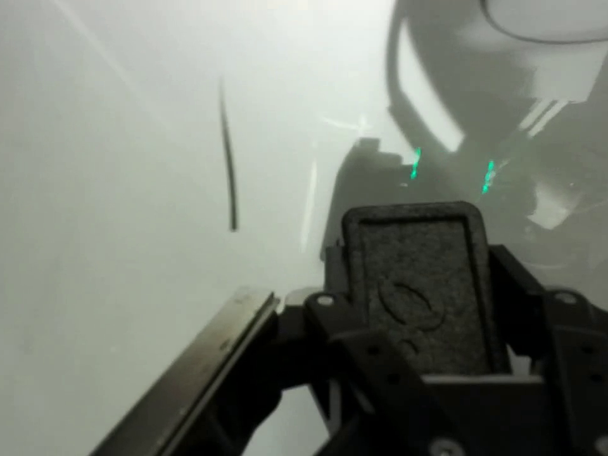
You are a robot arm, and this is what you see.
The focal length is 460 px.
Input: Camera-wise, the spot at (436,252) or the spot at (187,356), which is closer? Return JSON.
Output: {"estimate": "spot at (187,356)"}
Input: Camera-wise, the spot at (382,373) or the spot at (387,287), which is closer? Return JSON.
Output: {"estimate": "spot at (382,373)"}
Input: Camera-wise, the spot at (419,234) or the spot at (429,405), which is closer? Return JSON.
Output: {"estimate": "spot at (429,405)"}
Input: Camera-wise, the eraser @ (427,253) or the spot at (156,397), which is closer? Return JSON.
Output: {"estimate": "spot at (156,397)"}
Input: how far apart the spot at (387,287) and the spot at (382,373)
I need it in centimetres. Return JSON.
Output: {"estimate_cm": 6.0}
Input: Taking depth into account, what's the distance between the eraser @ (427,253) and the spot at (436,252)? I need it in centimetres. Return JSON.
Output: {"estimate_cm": 0.3}
